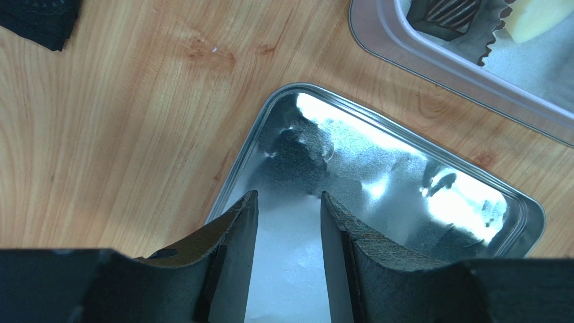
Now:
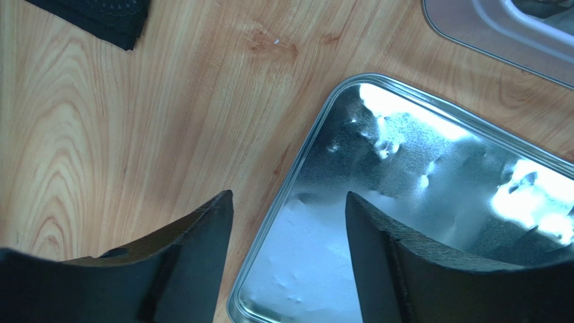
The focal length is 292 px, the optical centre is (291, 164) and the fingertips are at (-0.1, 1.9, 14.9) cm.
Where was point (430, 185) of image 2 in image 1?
[363, 189]
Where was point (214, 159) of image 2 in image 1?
[152, 165]
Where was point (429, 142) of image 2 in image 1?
[361, 149]
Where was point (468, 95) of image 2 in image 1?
[392, 105]
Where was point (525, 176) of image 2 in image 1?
[443, 178]
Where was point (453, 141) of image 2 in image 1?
[381, 148]
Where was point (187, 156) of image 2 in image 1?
[123, 162]
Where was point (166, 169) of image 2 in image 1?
[99, 176]
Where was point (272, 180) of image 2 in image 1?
[213, 186]
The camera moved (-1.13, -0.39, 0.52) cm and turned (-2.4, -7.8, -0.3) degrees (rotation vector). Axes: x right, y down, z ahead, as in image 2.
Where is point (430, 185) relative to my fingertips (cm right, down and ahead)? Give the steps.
In image 1: (363, 189)
Lens distortion: small
Without the rotation = (363, 189) rotated by (2.4, 7.8, 0.3) degrees = (407, 178)
Shift in x = 407 − 430 = -23 px
Pixels from centre = 407 − 291 = 116 px
Depth = (focal length × move right − pixels from centre × move ahead) ÷ shift = (292 × (-1.13) − 116 × 0.52) ÷ (-23) = (-329.96 − 60.32) ÷ (-23) = -390.28 ÷ (-23) = 17.0 cm
Right of the camera = (x − centre x) × depth ÷ focal length = (430 − 291) × 17.0 ÷ 292 = 8.1 cm
Down from the camera = (y − centre y) × depth ÷ focal length = (185 − 164) × 17.0 ÷ 292 = 1.2 cm
Offset = (right, down, depth) − fingertips = (8.1, 1.2, 17.0) − (-0.1, 1.9, 14.9) = (8.2, -0.7, 2.1) cm
Between the fingers? no
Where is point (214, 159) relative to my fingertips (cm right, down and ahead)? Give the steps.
In image 1: (152, 165)
Lens distortion: small
Without the rotation = (152, 165) rotated by (2.4, 7.8, 0.3) degrees = (198, 152)
Shift in x = 198 − 214 = -16 px
Pixels from centre = 198 − 291 = -93 px
Depth = (focal length × move right − pixels from centre × move ahead) ÷ shift = (292 × (-1.13) − (-93) × 0.52) ÷ (-16) = (-329.96 − (-48.36)) ÷ (-16) = -281.6 ÷ (-16) = 17.6 cm
Right of the camera = (x − centre x) × depth ÷ focal length = (214 − 291) × 17.6 ÷ 292 = -4.6 cm
Down from the camera = (y − centre y) × depth ÷ focal length = (159 − 164) × 17.6 ÷ 292 = -0.3 cm
Offset = (right, down, depth) − fingertips = (-4.6, -0.3, 17.6) − (-0.1, 1.9, 14.9) = (-4.5, -2.2, 2.7) cm
Between the fingers? no
